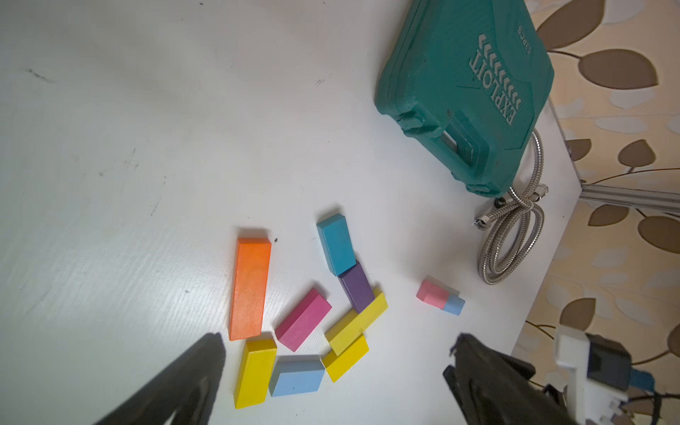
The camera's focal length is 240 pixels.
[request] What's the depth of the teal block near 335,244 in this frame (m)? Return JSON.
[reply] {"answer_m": 0.257}
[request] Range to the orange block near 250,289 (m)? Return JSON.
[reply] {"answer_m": 0.218}
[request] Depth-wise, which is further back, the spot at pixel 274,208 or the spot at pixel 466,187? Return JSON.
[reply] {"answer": "spot at pixel 466,187"}
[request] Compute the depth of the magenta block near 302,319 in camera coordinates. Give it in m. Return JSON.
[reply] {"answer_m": 0.257}
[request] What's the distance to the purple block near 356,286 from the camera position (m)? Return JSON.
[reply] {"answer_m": 0.288}
